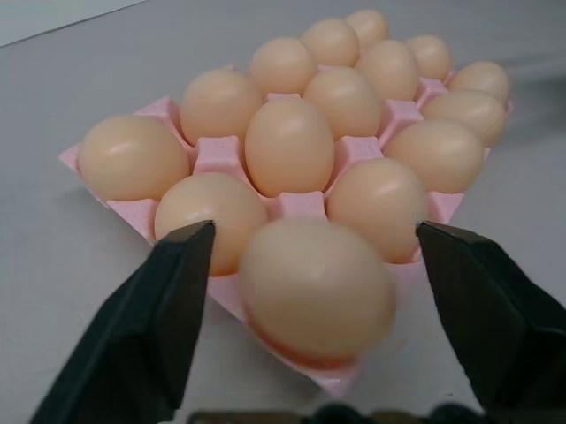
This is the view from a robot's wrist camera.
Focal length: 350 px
- the egg near x=317, y=286 width: 1.9 in
